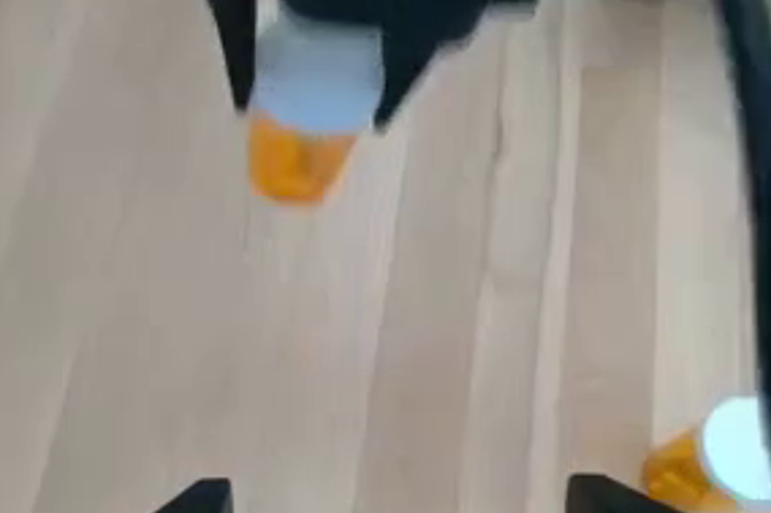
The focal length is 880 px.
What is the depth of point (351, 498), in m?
0.405
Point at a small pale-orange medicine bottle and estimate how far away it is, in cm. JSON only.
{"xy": [318, 58], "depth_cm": 28.8}
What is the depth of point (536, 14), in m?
0.519
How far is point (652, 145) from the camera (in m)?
0.496
